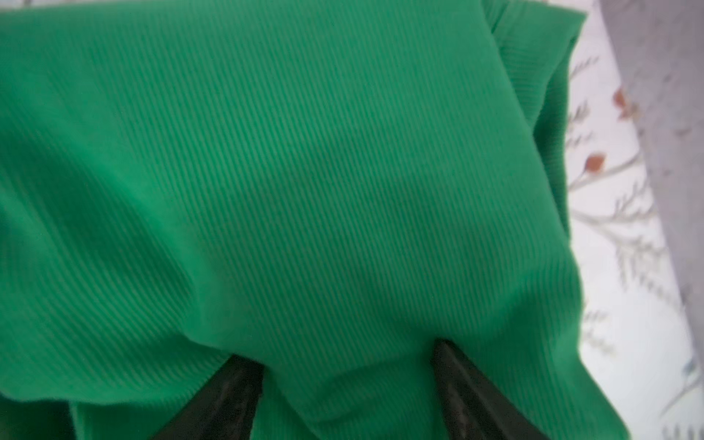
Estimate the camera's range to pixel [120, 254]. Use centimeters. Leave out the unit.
6.9

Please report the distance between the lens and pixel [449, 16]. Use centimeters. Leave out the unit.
8.0

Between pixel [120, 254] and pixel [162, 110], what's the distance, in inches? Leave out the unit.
1.6

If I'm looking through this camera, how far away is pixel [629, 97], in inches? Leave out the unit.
4.6

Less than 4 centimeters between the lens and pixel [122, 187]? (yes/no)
no

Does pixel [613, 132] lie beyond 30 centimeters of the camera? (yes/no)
no

